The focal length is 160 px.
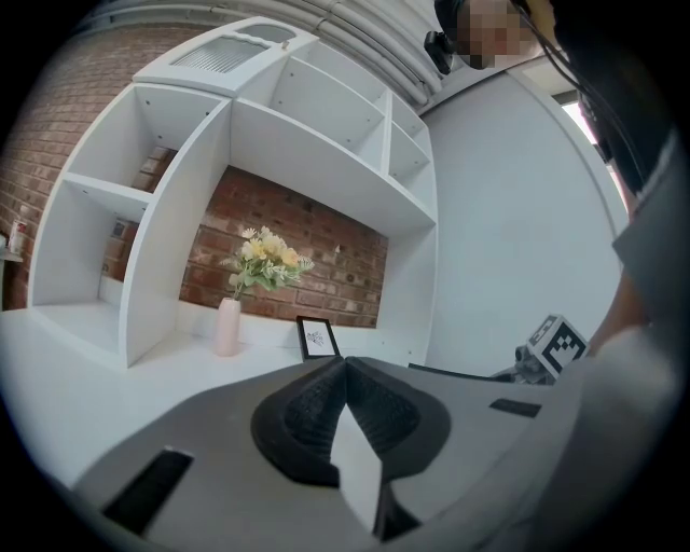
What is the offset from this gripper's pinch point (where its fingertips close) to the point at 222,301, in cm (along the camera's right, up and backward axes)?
(-26.4, -0.3, -18.5)

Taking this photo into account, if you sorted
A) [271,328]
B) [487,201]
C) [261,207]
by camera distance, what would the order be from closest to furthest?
[271,328] < [261,207] < [487,201]

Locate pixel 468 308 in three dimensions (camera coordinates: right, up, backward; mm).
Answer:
(573, -159, -632)

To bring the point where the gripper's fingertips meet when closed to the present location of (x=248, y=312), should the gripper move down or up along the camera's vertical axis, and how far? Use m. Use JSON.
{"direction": "down", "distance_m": 0.068}

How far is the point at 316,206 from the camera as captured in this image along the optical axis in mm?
618

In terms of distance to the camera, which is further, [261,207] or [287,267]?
[261,207]

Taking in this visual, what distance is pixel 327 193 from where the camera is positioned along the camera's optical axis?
490 millimetres

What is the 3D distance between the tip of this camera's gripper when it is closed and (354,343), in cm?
51.5

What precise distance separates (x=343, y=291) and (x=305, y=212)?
35.2 cm

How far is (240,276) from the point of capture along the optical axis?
0.307m

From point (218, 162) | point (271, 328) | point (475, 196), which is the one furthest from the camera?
point (475, 196)

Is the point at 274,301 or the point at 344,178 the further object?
the point at 274,301

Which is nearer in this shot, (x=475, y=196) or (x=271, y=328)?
(x=271, y=328)

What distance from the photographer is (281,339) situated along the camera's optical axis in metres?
0.447

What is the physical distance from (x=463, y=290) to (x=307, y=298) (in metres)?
0.708

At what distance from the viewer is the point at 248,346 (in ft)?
1.224

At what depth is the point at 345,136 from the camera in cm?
54.3

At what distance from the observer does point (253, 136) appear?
0.283 meters

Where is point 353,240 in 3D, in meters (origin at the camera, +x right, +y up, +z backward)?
(0.041, 0.150, -0.715)

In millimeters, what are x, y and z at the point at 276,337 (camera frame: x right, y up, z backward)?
(-197, -187, -440)

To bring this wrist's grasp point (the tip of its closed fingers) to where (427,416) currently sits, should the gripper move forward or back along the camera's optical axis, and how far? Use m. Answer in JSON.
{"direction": "back", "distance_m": 0.069}

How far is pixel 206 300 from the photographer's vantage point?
1.317 ft

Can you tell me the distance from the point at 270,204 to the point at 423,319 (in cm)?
65.8

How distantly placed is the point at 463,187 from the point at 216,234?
1.196 metres

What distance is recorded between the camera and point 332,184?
444 mm

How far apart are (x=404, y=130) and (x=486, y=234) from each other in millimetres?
690

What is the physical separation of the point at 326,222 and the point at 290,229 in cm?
15.2
